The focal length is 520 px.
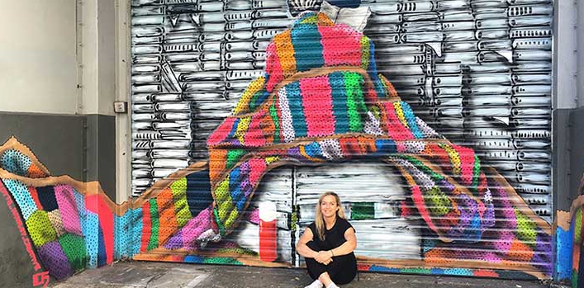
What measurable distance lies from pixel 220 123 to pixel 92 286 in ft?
6.67

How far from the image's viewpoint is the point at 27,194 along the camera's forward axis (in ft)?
15.7

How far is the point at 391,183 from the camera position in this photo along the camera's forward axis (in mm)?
5167

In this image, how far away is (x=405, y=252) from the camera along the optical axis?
5166mm

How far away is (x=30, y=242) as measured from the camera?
4.82 m

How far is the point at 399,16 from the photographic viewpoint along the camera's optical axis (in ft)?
16.9

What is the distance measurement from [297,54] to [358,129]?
1.01 meters

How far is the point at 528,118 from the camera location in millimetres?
4862

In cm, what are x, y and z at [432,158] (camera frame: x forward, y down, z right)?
(508, 14, 137)

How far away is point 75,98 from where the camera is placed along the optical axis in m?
5.40

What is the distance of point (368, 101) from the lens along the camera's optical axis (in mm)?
5224

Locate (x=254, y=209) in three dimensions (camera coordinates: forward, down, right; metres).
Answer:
(5.49, 0.69, -0.40)

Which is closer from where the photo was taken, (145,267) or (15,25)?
(15,25)

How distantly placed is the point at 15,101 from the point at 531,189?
4787mm

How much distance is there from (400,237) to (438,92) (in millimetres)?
1482

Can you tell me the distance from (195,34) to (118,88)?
1.05 m

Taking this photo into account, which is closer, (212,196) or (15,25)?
(15,25)

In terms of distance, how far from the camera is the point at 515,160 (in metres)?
4.89

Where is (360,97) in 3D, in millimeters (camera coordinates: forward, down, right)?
(5240, -467, 692)

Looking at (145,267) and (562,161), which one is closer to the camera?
(562,161)

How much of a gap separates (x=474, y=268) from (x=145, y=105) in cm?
385
